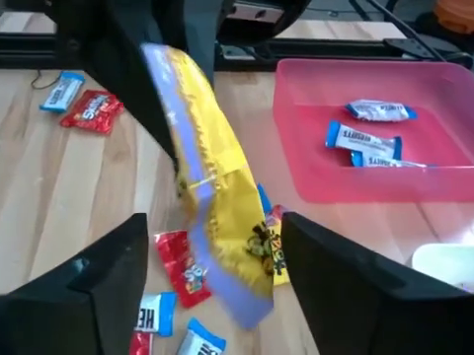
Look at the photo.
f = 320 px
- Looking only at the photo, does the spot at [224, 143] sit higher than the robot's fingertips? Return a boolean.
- True
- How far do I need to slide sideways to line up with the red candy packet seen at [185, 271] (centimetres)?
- 1.7 cm to the left
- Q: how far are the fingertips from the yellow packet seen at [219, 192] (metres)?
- 0.018 m
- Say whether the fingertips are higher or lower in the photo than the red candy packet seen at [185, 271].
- Higher
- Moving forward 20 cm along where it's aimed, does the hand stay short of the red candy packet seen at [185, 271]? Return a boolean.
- False
